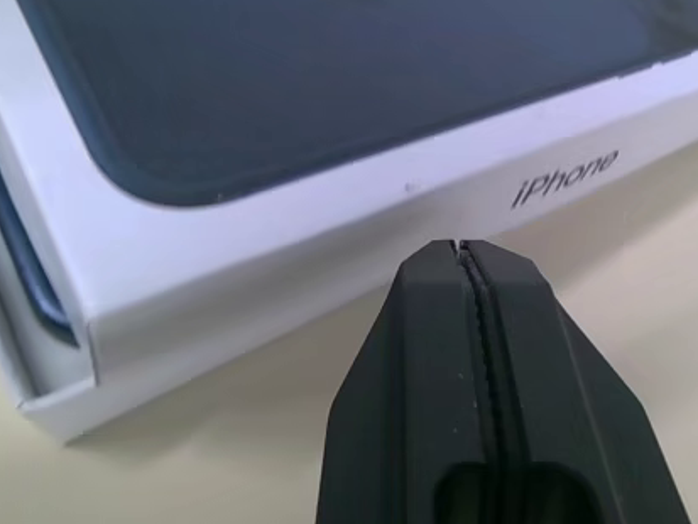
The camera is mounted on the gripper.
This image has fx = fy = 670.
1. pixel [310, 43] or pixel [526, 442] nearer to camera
Pixel [526, 442].
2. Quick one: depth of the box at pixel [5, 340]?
10.8cm.
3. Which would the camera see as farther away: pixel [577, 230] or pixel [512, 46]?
Pixel [577, 230].
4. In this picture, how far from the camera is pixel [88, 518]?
10.7cm.
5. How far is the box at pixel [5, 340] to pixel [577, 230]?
10.9cm.
